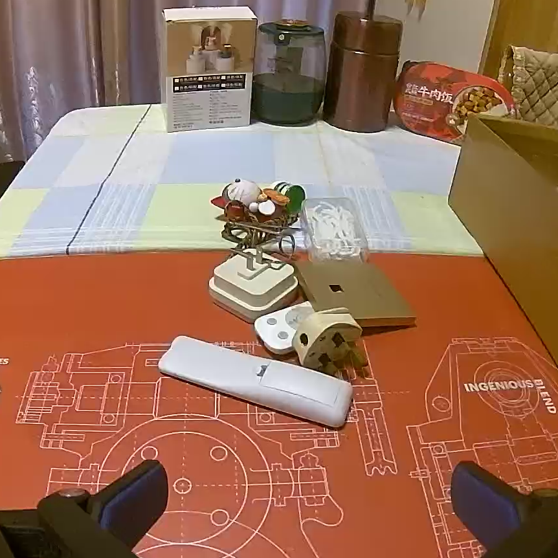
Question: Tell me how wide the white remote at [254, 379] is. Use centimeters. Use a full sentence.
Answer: Side to side, the width of the white remote at [254, 379] is about 3.5 centimeters.

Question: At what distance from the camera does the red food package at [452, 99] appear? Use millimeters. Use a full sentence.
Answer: Seen from the camera, the red food package at [452, 99] lies at a depth of 700 millimeters.

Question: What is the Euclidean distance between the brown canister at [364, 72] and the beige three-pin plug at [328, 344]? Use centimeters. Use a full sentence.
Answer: The distance separating the brown canister at [364, 72] and the beige three-pin plug at [328, 344] is roughly 52.4 centimeters.

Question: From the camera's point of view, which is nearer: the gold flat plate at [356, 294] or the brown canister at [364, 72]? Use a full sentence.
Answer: In this photo, of the gold flat plate at [356, 294] and the brown canister at [364, 72], the one closer to the camera is the gold flat plate.

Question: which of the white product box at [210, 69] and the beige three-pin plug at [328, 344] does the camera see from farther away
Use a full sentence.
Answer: When the white product box at [210, 69] and the beige three-pin plug at [328, 344] are compared by camera distance, the farther is the white product box.

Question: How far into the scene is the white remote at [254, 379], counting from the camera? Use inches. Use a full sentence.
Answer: The white remote at [254, 379] has a depth from the camera of 13.6 inches.

